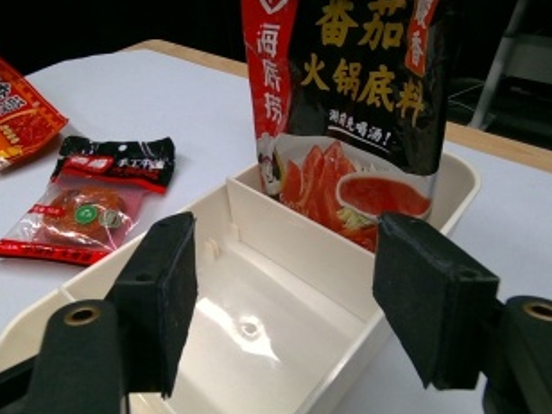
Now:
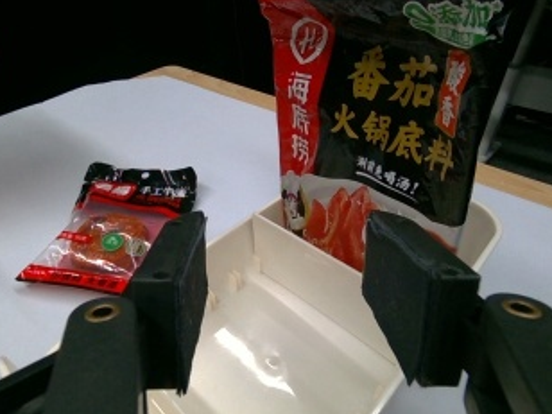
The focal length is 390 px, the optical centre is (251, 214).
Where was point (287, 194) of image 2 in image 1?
[263, 158]
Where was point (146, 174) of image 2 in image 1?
[123, 147]
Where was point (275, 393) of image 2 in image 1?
[251, 359]
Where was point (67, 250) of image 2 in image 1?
[39, 223]
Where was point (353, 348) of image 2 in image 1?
[332, 313]
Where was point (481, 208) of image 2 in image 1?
[459, 161]
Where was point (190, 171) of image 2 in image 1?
[168, 142]
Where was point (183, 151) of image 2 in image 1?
[162, 122]
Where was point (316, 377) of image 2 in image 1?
[293, 342]
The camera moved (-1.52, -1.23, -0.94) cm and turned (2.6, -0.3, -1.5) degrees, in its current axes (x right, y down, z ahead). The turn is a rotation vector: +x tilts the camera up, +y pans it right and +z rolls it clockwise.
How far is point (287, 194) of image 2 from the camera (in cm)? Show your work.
Match in image 1: (263, 158)
Lens distortion: small
Corrected for the turn = (263, 158) rotated by (-2.6, 0.3, 1.5) degrees = (266, 176)
Parallax in x = 266 - 287 = -21 px
Pixels from centre = 266 - 251 = 15 px
Depth = (focal length * move right - pixels from centre * move ahead) / parallax = (390 * (-1.52) - 15 * (-0.94)) / (-21) = (-592.8 - (-14.1)) / (-21) = -578.7 / (-21) = 27.6 cm
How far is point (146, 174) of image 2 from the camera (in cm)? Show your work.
Match in image 1: (123, 147)
Lens distortion: small
Corrected for the turn = (123, 147) rotated by (-2.6, 0.3, 1.5) degrees = (128, 162)
Parallax in x = 128 - 146 = -18 px
Pixels from centre = 128 - 251 = -123 px
Depth = (focal length * move right - pixels from centre * move ahead) / parallax = (390 * (-1.52) - (-123) * (-0.94)) / (-18) = (-592.8 - 115.62) / (-18) = -708.42 / (-18) = 39.4 cm
